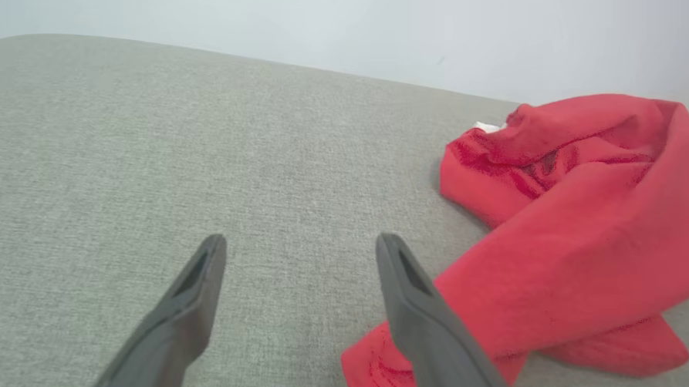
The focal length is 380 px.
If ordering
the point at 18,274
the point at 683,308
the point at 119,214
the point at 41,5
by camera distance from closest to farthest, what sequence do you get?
the point at 18,274 → the point at 119,214 → the point at 683,308 → the point at 41,5

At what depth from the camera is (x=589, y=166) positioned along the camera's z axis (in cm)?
24.1

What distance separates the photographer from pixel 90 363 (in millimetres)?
133

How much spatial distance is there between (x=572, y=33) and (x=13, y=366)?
0.805 metres

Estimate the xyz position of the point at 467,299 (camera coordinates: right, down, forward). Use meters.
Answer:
(0.053, 0.046, 0.162)

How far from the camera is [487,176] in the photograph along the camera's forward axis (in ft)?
0.915

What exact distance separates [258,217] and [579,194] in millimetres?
176

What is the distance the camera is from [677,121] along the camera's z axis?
282 millimetres

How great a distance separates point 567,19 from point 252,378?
729 millimetres

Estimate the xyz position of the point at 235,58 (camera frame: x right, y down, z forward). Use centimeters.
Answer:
(-12.1, -15.1, 41.9)

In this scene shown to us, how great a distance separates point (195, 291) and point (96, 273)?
117 millimetres

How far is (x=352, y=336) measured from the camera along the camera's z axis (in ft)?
0.568

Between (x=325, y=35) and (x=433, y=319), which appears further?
(x=325, y=35)

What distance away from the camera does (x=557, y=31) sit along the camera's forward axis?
2.169 feet

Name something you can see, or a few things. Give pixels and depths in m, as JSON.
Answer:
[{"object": "garment", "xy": [589, 220], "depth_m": 0.205}]

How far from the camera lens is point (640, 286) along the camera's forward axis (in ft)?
0.635

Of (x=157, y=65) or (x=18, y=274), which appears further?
(x=157, y=65)

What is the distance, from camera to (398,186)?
0.265 m
